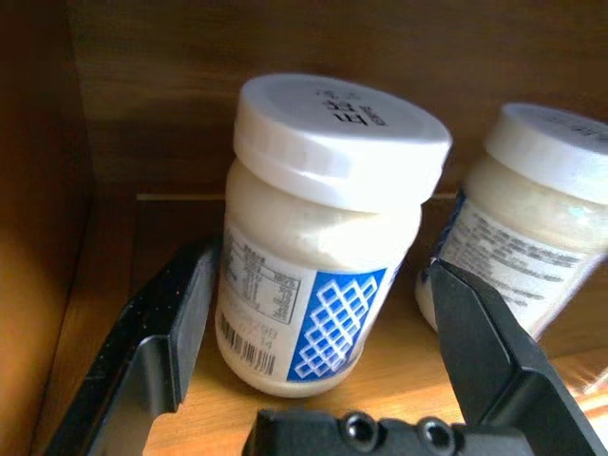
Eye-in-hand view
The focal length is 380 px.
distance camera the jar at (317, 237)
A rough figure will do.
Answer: 9 cm
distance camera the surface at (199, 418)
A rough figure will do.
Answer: 12 cm
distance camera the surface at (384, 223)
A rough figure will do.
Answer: 9 cm
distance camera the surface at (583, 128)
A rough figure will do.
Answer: 13 cm
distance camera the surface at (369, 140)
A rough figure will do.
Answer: 8 cm
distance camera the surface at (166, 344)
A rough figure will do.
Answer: 7 cm
